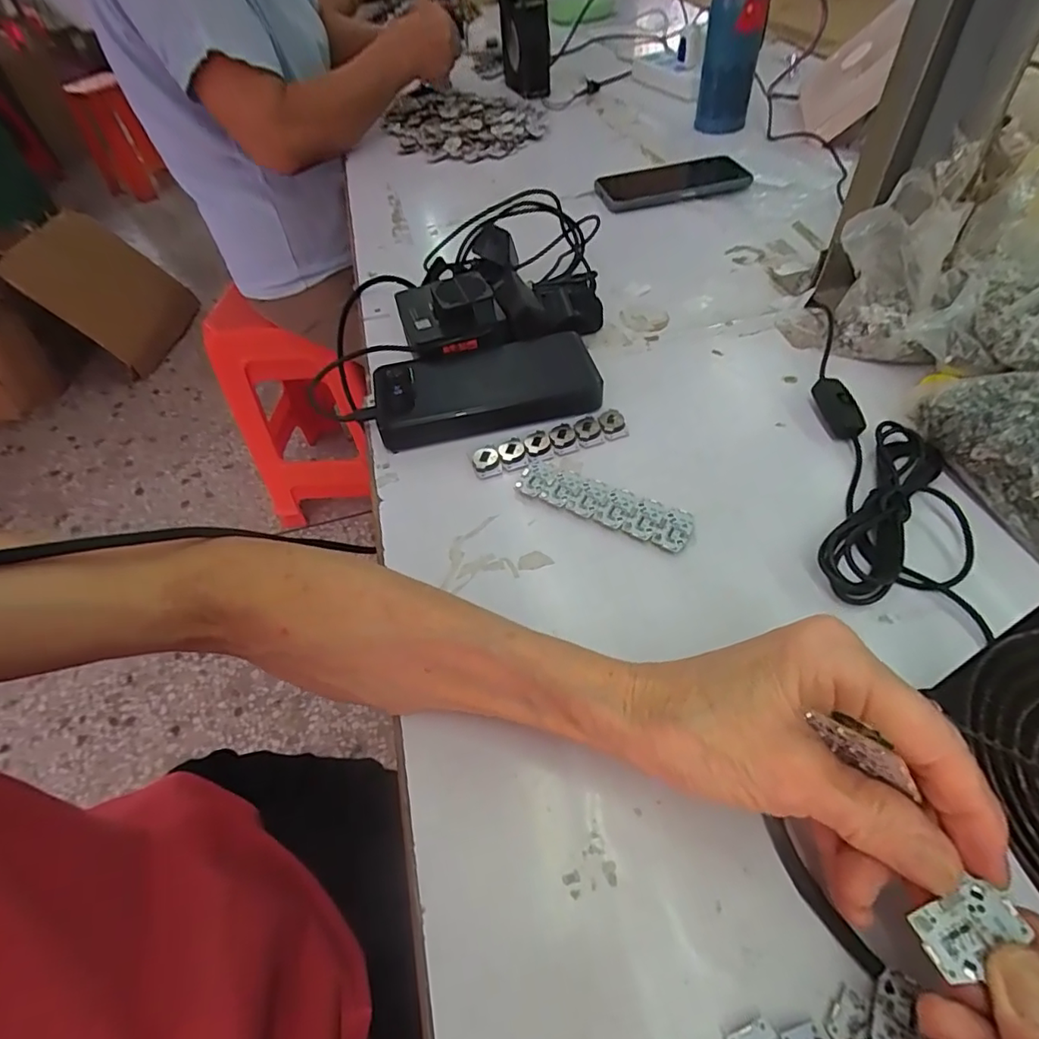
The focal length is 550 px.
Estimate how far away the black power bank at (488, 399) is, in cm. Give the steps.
Endpoints: (374, 414), (598, 369)
Actual size: about 16.0 cm
Size in the image = sqrt((598 - 374)^2 + (414 - 369)^2) = 228 px
Depth = focal length * actual size / size in the image = 550 * 16.0 / 228 = 38.6 cm
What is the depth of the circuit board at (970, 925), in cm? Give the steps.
Endpoints: (929, 958), (1013, 903)
Actual size: about 2.9 cm
Size in the image = sqrt((1013 - 929)^2 + (958 - 903)^2) = 100 px
Depth = focal length * actual size / size in the image = 550 * 2.9 / 100 = 15.9 cm
